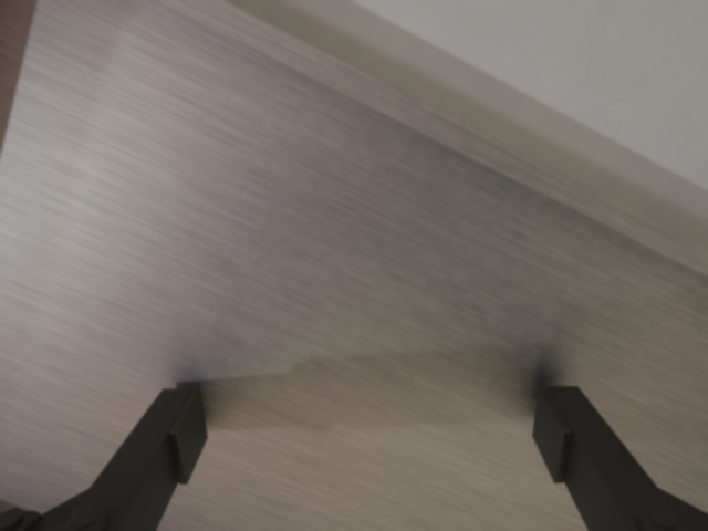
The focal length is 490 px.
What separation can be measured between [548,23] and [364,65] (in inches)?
1.73

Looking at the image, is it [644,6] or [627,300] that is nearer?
[644,6]

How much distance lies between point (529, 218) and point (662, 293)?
0.044 metres

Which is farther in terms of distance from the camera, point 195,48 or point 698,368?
point 698,368

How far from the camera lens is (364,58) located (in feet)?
0.387

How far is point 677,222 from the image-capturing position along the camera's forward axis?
0.131 meters

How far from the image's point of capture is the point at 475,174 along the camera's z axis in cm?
12.4

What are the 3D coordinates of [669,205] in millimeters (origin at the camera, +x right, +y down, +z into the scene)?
(83, -16, 129)

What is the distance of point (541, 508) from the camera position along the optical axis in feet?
0.520

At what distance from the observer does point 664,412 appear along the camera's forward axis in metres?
0.146

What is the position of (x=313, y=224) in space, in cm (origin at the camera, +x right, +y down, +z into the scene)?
(-1.1, -1.1, 12.8)

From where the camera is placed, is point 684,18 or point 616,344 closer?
point 684,18

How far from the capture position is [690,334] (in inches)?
5.43

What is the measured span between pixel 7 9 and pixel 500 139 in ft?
0.392

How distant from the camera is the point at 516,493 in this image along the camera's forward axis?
0.514 feet

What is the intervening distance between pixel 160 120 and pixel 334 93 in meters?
0.043

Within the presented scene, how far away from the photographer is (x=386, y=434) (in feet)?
0.490
